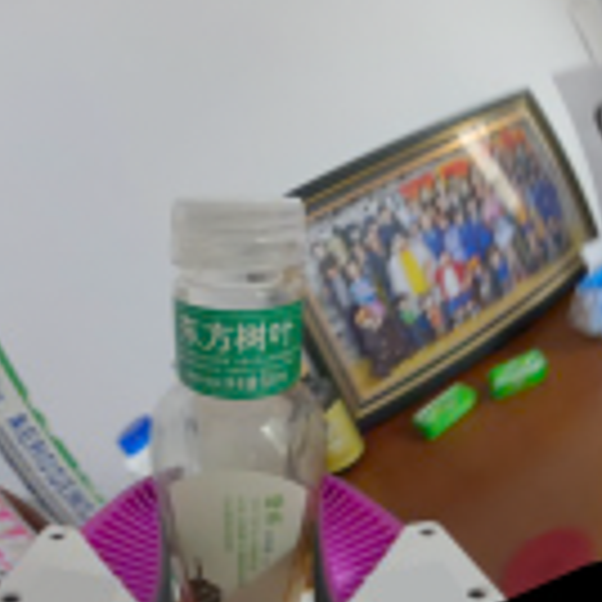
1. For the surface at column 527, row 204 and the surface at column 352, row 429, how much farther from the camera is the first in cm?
8 cm, approximately.
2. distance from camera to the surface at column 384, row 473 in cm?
44 cm from the camera.
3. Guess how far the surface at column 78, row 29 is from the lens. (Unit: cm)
Approximately 47 cm.
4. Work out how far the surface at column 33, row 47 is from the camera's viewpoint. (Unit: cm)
The surface at column 33, row 47 sits about 46 cm away.
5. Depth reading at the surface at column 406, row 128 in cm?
The surface at column 406, row 128 sits about 59 cm away.
